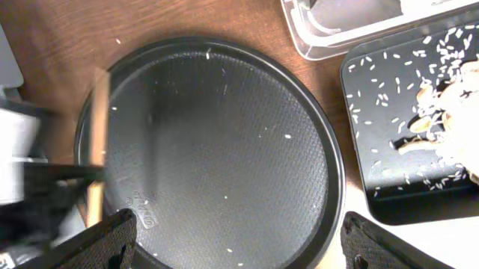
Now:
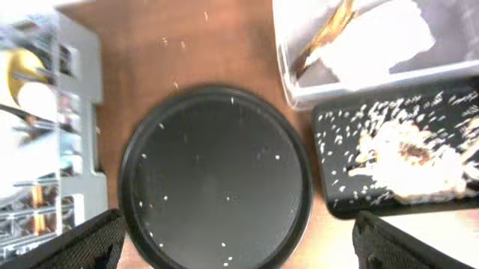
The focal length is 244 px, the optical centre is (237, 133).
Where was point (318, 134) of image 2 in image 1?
[349, 96]
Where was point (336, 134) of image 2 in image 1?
[378, 92]
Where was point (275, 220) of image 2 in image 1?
[293, 218]
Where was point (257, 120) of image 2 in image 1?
[250, 84]
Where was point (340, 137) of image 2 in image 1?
[384, 97]
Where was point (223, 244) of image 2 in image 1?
[229, 250]
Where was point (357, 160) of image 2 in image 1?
[412, 129]
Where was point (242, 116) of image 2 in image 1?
[226, 79]
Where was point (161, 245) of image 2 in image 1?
[154, 254]
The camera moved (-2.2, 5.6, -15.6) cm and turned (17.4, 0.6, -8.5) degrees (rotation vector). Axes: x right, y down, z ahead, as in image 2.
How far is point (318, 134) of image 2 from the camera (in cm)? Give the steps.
Match in image 1: (349, 96)
Lens distortion: small
With the camera's turn undone = (349, 96) rotated by (-17.4, -0.6, 8.5) degrees = (346, 187)
Disparity in y = 187 - 134 = 53 px
Pixels from centre = 187 - 133 = 54 px
Depth = (focal length * move down - pixels from centre * move ahead) / disparity = (244 * 5.6 - 54 * (-15.6)) / 53 = (1366.4 - (-842.4)) / 53 = 2208.8 / 53 = 41.7 cm
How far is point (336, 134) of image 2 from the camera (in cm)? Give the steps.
Match in image 1: (378, 92)
Lens distortion: small
With the camera's turn undone = (378, 92) rotated by (-17.4, -0.6, 8.5) degrees = (375, 188)
Disparity in y = 188 - 134 = 54 px
Pixels from centre = 188 - 133 = 55 px
Depth = (focal length * move down - pixels from centre * move ahead) / disparity = (244 * 5.6 - 55 * (-15.6)) / 54 = (1366.4 - (-858)) / 54 = 2224.4 / 54 = 41.2 cm
